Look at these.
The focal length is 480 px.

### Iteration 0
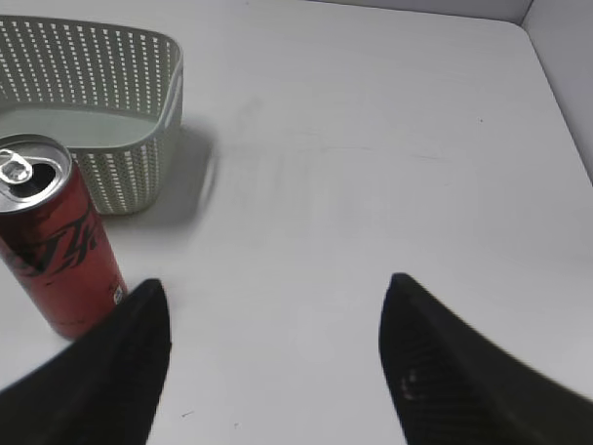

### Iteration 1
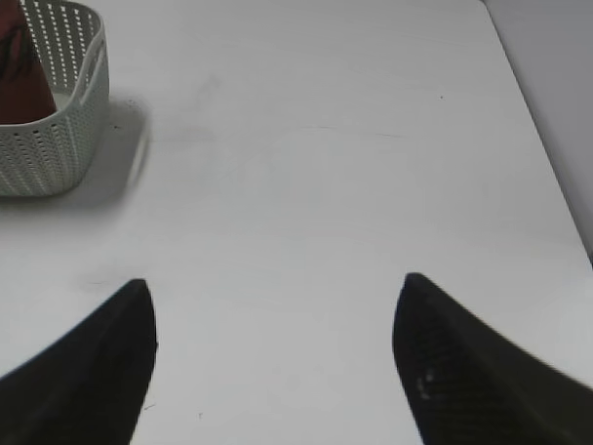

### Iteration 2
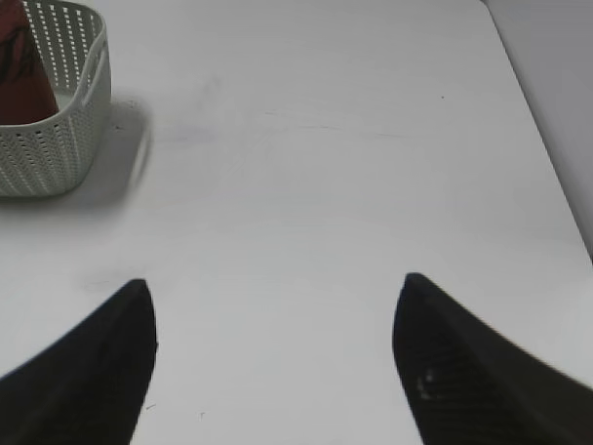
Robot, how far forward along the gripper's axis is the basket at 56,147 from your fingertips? 8.8 inches.
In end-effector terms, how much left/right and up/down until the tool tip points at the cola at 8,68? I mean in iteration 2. 6.9 inches left / 1.2 inches up.
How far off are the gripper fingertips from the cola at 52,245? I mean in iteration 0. 6.9 inches.
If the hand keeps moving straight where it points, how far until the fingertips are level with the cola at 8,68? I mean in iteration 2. 9.3 inches.
